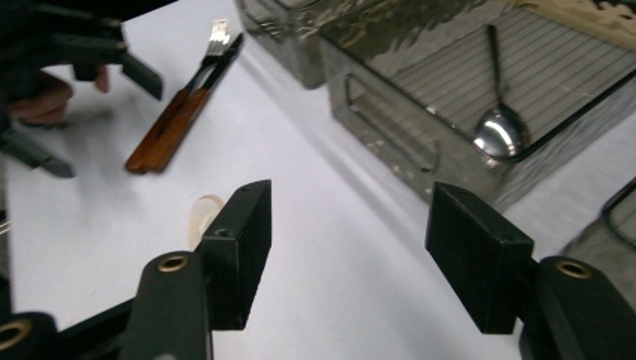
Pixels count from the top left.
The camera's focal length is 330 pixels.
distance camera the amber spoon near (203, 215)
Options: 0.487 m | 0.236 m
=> 0.236 m
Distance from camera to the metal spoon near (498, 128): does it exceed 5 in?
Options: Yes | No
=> Yes
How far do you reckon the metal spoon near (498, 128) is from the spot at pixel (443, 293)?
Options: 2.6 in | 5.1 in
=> 5.1 in
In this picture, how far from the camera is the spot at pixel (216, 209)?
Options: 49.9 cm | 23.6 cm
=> 23.6 cm
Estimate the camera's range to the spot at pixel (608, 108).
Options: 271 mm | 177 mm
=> 177 mm
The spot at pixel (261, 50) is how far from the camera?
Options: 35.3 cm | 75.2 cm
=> 35.3 cm
